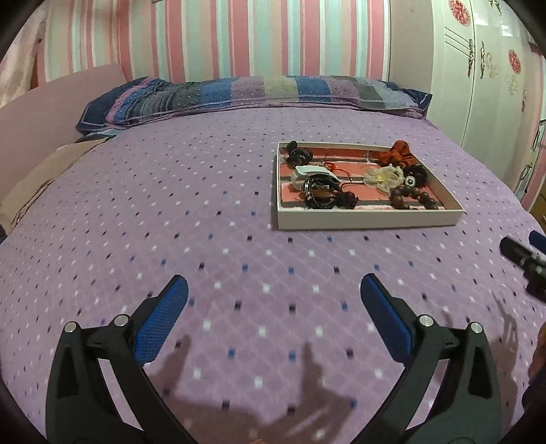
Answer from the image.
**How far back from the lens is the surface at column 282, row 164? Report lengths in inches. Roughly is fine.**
Approx. 17in

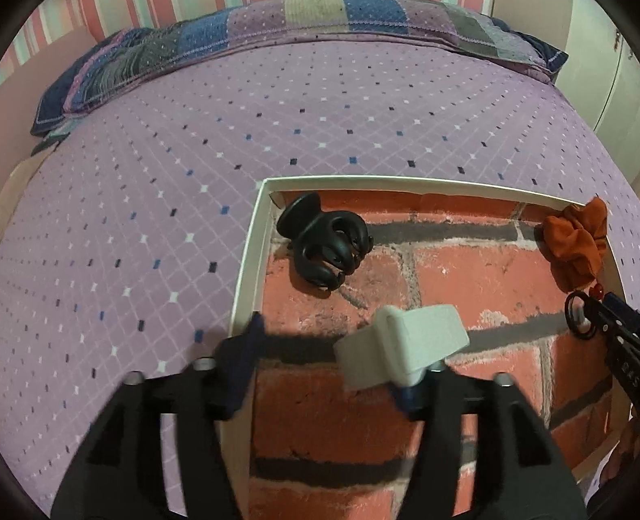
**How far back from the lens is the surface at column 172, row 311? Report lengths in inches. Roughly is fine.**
Approx. 6in

